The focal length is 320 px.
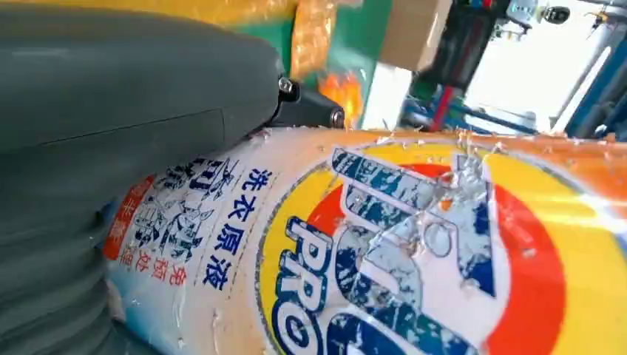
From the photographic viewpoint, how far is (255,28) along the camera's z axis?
15.94 inches

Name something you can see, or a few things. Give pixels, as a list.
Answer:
- label [414,251]
